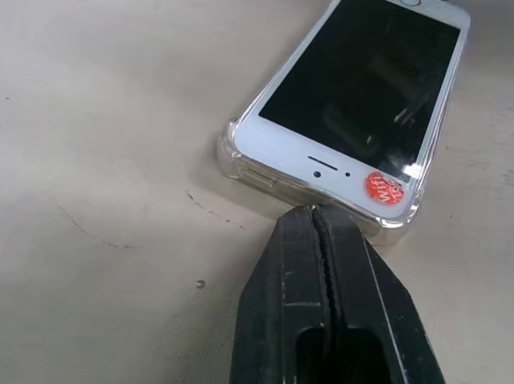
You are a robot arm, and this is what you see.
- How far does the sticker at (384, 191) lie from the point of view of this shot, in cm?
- I'd estimate 10.6 cm.
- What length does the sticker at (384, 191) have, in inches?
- Estimated 0.5 in.
